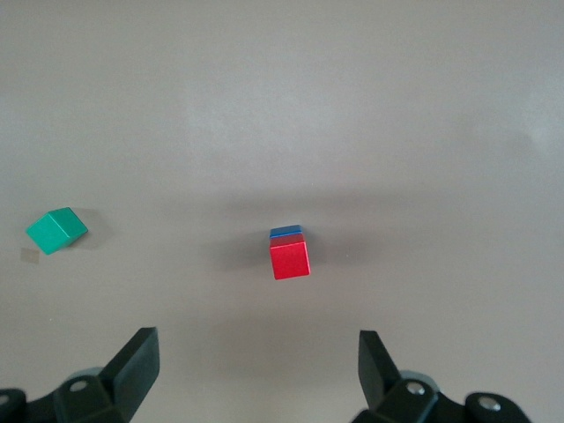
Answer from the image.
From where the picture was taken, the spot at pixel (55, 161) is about 53.7 cm away.
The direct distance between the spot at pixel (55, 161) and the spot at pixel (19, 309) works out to 26.8 cm.
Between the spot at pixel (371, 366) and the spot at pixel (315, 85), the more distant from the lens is the spot at pixel (315, 85).
